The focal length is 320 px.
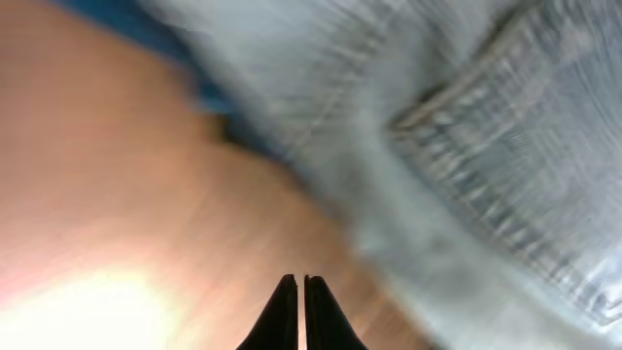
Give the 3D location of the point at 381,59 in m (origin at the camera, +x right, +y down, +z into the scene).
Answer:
(0.020, -0.031, 0.086)

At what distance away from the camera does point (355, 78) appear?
8.7cm

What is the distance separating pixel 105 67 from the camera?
15.2 centimetres

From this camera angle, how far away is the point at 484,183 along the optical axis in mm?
102

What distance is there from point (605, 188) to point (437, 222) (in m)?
0.060

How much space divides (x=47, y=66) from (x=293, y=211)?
0.140 m

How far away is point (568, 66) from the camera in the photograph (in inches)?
3.68

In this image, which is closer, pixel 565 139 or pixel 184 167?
pixel 565 139

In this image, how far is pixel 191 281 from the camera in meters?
0.175

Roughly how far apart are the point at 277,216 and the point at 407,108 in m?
0.104

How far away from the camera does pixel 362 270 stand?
0.187 m

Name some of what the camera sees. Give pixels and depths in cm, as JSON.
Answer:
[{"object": "light blue denim shorts", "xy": [485, 136], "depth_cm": 9.5}]

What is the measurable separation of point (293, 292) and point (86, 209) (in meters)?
0.139

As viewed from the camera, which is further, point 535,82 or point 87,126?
point 87,126

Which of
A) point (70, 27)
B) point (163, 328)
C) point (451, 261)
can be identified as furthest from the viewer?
point (163, 328)

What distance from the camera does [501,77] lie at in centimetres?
9.0

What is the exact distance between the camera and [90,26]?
14.8cm

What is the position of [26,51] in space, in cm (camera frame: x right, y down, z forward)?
(-13.2, -5.8, 14.7)
